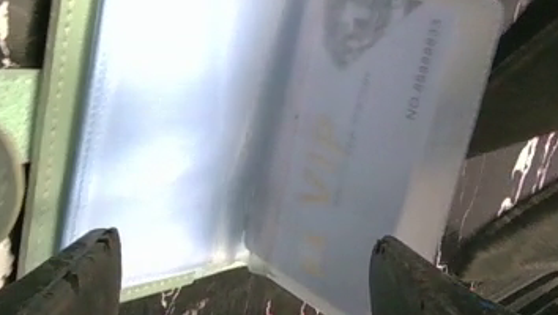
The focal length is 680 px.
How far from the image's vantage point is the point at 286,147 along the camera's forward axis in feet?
0.647

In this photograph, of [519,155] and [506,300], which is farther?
[506,300]

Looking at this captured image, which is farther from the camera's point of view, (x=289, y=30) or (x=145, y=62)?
(x=289, y=30)

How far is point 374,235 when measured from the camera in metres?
0.176

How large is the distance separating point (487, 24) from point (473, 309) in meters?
0.079

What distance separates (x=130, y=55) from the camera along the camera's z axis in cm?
15.6

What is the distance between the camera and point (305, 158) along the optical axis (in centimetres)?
19.2

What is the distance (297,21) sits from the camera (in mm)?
193

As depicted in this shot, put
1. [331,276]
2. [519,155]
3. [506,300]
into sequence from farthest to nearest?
[506,300]
[519,155]
[331,276]

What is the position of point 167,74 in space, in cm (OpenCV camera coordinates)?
(-2.7, -2.0, 16.6)

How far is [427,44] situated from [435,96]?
1.2 cm

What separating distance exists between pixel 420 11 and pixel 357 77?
0.024 meters

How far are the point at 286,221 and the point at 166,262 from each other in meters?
0.036

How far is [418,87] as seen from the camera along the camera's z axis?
6.52 inches

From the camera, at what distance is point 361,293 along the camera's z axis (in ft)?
0.589

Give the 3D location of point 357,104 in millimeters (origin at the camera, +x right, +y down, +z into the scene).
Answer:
(20, -14, 179)

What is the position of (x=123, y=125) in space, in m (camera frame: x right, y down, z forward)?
(-0.037, -0.008, 0.162)

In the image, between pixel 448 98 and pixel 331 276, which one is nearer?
pixel 448 98

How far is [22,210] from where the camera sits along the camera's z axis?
0.159 m

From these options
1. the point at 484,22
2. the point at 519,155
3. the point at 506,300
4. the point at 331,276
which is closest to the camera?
the point at 484,22

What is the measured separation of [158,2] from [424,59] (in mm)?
64

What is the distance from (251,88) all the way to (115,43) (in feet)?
0.160

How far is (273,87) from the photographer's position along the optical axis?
194mm
